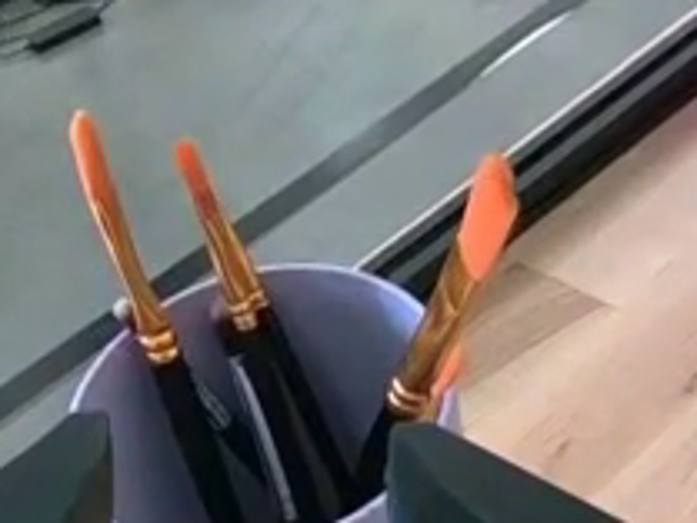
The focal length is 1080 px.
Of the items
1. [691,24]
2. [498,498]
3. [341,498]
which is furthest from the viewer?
[691,24]

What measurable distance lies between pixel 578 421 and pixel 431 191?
154.0 centimetres

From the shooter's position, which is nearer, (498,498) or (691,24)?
(498,498)

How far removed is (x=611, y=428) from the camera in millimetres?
354

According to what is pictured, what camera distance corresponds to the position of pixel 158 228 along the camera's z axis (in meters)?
1.96

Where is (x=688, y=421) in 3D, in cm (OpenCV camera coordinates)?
(10.1, 4.9, 35.2)

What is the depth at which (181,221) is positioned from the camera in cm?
196.2

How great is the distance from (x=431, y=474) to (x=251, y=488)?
157 millimetres

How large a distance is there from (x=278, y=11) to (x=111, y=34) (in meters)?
0.43

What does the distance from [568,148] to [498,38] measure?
1.82 m

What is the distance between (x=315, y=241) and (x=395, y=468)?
1.74 meters

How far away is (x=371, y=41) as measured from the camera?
2.32 m

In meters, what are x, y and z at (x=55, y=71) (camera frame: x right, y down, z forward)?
(-0.706, -0.458, 2.522)

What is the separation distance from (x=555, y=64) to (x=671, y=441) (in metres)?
1.83

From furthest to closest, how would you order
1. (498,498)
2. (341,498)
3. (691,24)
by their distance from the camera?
(691,24)
(341,498)
(498,498)

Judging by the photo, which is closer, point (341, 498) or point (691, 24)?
point (341, 498)

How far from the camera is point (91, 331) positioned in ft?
5.79

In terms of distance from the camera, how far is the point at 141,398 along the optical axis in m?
0.23

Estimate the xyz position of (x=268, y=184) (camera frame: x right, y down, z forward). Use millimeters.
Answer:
(-154, -141, 1993)

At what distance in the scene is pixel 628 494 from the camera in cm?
33.4

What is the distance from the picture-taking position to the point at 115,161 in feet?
7.08

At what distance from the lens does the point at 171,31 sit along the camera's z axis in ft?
8.41
